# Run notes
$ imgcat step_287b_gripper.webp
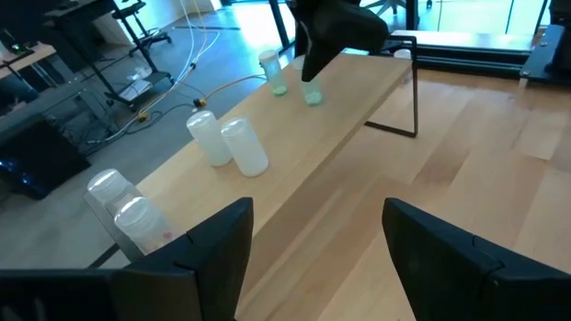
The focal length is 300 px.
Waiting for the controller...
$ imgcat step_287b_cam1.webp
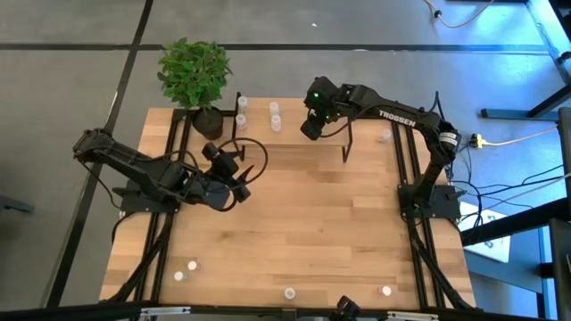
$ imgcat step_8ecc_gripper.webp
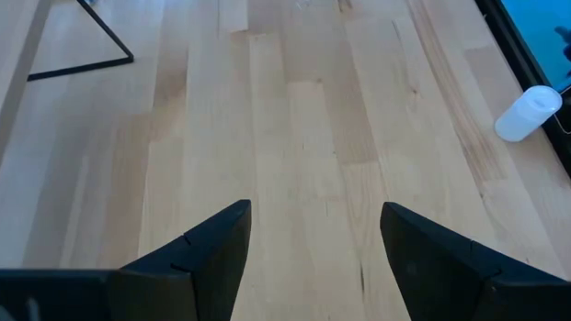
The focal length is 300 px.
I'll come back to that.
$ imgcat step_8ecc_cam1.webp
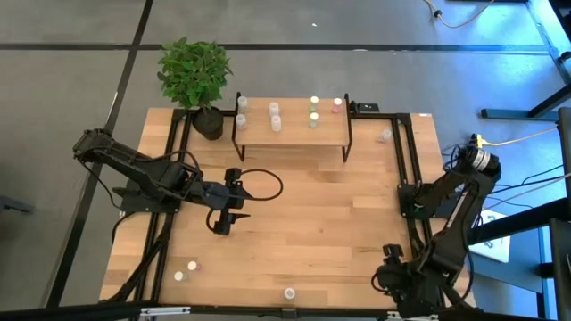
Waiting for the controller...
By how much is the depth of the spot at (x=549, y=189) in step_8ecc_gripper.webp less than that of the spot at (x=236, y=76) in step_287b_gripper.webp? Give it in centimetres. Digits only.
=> 260.4
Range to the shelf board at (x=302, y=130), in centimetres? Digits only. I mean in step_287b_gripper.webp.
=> 36.8
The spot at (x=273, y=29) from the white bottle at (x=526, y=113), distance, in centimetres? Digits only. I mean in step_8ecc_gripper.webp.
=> 33.5
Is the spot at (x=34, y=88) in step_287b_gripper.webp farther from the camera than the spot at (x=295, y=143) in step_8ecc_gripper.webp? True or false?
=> true
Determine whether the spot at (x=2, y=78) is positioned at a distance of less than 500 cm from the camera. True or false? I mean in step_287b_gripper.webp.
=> true
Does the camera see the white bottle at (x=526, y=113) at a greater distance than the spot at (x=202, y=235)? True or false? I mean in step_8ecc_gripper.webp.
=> true
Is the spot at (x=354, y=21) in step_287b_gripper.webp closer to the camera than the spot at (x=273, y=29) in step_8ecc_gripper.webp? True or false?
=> true
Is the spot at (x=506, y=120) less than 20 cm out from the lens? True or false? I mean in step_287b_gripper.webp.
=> false
